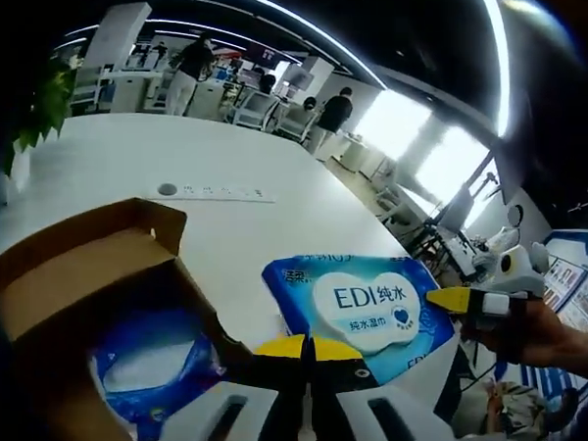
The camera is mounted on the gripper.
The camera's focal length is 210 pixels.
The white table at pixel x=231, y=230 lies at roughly 35cm from the camera.
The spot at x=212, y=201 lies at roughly 38cm from the camera.
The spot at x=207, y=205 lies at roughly 37cm from the camera.
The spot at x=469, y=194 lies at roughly 70cm from the camera.
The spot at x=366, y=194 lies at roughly 346cm from the camera.
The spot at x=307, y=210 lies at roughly 53cm from the camera.
